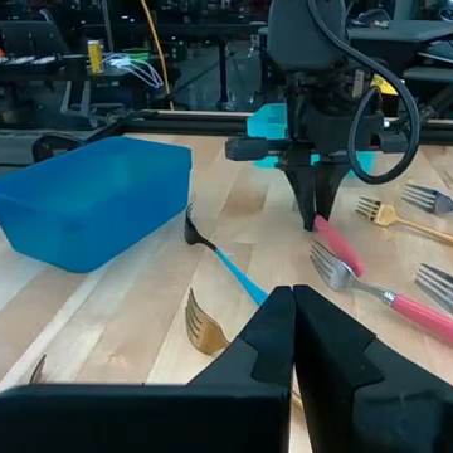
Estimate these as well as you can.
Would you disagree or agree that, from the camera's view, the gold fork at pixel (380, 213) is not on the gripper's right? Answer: disagree
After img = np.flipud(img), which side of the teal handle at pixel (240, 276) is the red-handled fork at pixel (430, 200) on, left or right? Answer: right
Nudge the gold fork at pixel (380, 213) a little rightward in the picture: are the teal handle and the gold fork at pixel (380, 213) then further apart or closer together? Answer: further apart
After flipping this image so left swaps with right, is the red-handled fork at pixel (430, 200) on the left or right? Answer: left
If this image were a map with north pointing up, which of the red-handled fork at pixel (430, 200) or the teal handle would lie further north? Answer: the red-handled fork
